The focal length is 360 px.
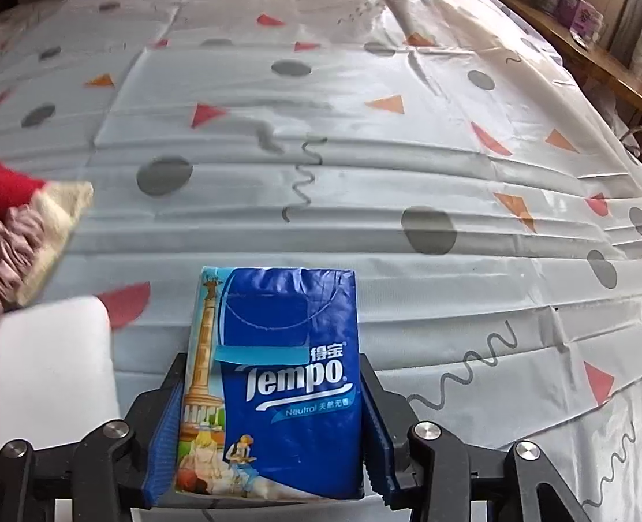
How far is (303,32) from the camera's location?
298 millimetres

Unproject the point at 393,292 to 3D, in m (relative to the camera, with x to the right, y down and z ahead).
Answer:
(0.032, 0.014, 0.154)

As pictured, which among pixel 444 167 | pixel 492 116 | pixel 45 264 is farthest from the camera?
pixel 492 116

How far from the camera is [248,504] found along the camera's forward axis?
3.90 inches

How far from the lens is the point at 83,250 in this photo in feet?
0.46

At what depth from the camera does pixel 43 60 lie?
25.3cm

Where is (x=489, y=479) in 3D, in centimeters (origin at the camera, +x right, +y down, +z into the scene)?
(4.3, 5.1, 6.7)

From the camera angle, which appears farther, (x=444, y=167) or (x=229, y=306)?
(x=444, y=167)

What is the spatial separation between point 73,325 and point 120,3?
1.578 feet

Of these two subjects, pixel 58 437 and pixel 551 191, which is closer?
pixel 58 437

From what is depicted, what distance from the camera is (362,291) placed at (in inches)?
5.95

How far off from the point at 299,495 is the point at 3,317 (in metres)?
0.12

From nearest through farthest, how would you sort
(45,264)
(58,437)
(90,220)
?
(58,437), (45,264), (90,220)

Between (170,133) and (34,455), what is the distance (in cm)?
18.5

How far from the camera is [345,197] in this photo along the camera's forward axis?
0.18 metres

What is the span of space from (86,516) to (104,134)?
0.697ft

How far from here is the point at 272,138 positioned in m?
0.20

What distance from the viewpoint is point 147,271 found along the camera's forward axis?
140 mm

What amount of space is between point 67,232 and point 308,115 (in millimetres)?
156

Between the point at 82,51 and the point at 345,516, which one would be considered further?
the point at 82,51

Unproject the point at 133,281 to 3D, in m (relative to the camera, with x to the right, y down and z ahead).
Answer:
(-0.079, 0.009, 0.136)

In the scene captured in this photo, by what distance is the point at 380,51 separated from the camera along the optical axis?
0.29 meters

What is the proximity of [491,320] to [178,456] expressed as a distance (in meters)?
0.14
